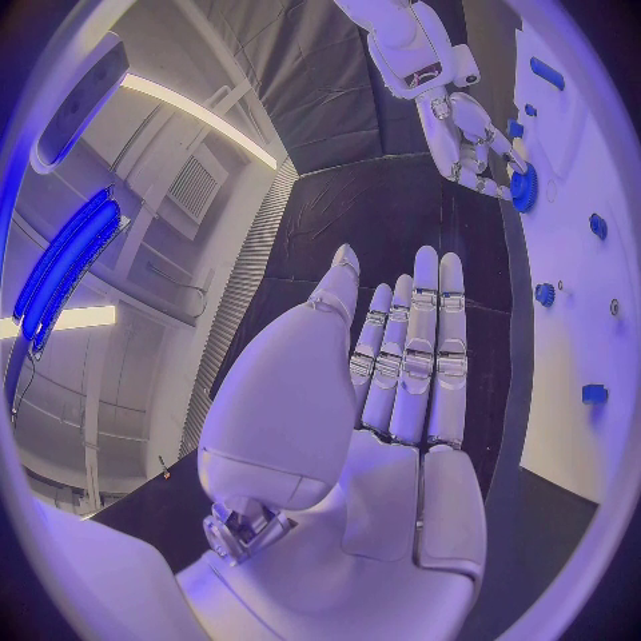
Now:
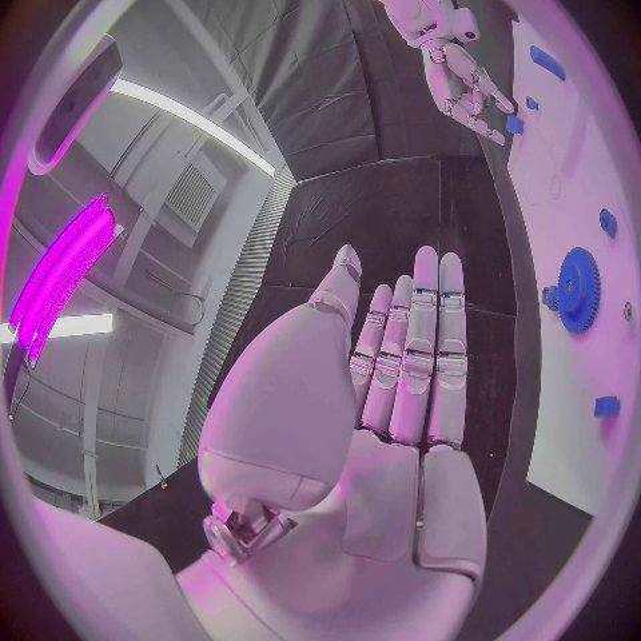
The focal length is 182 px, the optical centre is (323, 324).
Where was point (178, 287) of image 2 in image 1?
[179, 279]
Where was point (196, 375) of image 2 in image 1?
[198, 367]
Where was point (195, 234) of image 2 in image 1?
[197, 226]
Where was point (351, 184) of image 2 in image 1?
[354, 179]
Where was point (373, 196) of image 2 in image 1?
[375, 192]
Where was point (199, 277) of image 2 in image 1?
[201, 269]
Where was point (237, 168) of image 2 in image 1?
[238, 161]
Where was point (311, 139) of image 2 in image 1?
[314, 133]
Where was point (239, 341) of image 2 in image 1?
[241, 333]
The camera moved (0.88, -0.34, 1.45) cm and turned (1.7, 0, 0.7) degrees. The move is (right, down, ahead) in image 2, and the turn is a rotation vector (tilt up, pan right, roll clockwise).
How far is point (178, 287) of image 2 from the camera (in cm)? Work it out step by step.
In image 1: (179, 279)
Lens distortion: too large to triangulate
Depth by eye ≈ 171.3 cm
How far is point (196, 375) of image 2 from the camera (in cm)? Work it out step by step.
In image 1: (198, 367)
Lens distortion: too large to triangulate
Depth by eye ≈ 132.9 cm
